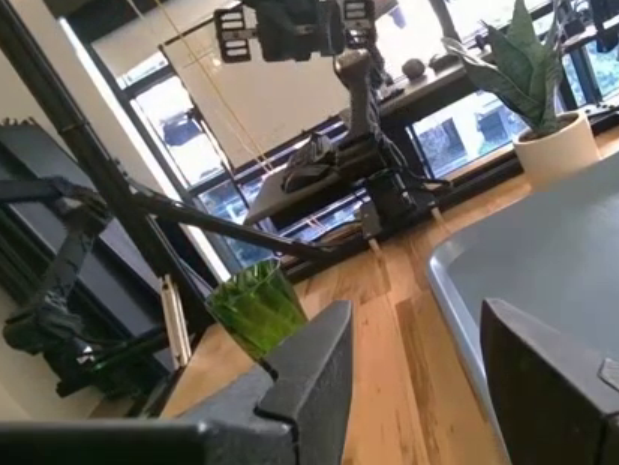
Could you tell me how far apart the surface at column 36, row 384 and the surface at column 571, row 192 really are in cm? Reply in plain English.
The actual distance between the surface at column 36, row 384 and the surface at column 571, row 192 is close to 275.8 centimetres.
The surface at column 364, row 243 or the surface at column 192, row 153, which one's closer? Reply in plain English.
Of the surface at column 192, row 153 and the surface at column 364, row 243, nearest the camera position is the surface at column 364, row 243.
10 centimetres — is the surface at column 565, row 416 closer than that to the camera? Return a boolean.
true
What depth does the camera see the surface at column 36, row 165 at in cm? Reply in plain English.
The distance between the lens and the surface at column 36, row 165 is 313.1 centimetres.
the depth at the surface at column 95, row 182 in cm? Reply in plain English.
In this image, the depth of the surface at column 95, row 182 is roughly 75.6 centimetres.
